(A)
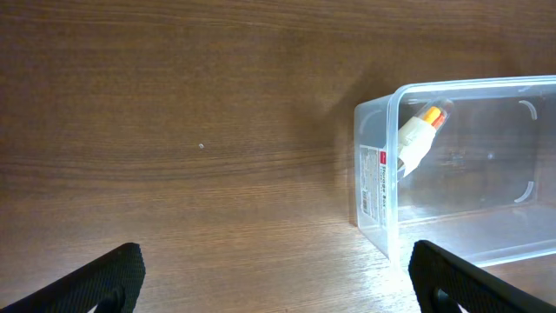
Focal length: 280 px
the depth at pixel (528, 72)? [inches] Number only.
15.4
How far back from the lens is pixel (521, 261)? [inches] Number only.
16.9
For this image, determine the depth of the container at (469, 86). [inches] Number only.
10.5
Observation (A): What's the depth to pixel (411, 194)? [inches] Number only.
14.8
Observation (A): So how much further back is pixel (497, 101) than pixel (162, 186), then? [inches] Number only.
2.9
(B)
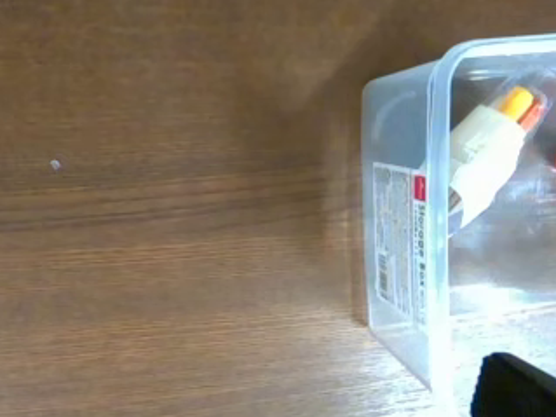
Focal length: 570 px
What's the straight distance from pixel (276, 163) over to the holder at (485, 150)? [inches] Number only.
4.5
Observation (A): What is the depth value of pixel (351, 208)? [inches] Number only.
14.2
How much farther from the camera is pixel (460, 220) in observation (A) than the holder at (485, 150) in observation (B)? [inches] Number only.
3.4
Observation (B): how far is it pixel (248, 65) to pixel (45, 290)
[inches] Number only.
6.8
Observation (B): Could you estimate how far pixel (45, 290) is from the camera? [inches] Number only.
12.2
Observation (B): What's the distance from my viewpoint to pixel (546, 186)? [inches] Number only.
15.8
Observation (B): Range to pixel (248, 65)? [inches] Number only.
12.8
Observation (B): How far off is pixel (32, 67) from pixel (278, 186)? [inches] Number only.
6.1
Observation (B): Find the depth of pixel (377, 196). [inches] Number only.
13.1
